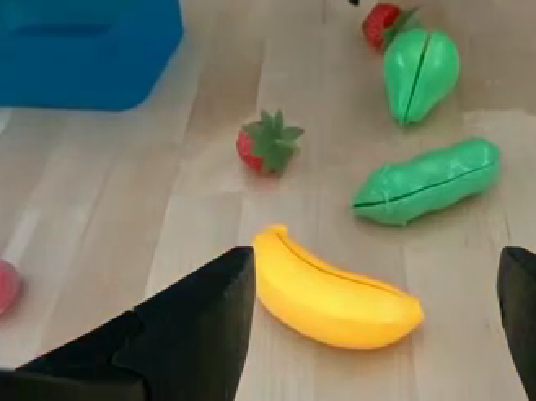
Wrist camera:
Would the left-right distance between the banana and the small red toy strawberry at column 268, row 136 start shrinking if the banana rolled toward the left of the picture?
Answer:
yes
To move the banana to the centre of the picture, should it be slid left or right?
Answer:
left
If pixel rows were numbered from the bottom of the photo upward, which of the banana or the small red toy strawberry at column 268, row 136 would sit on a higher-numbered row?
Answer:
the small red toy strawberry
